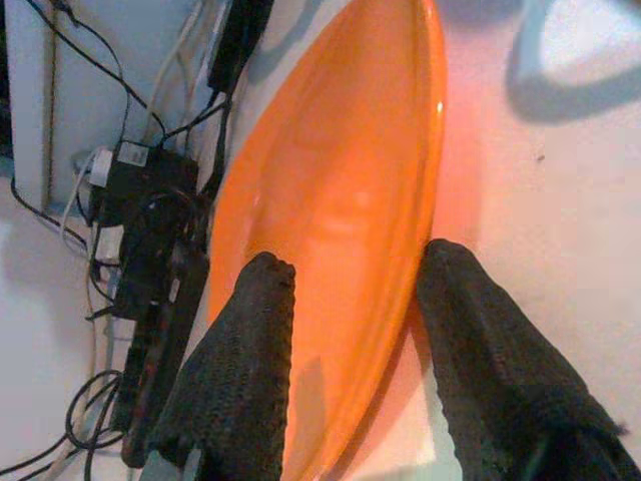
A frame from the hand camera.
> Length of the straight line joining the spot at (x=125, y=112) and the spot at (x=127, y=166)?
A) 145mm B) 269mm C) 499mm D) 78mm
D)
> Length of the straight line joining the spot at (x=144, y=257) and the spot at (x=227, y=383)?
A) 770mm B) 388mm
B)
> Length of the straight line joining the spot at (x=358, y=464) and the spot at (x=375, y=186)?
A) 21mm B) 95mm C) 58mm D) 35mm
B)
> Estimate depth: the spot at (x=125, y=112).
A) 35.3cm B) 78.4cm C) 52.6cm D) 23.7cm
C)
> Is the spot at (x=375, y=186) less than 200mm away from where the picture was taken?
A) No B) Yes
B)
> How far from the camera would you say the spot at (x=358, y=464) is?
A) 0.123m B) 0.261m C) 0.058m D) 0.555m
A)
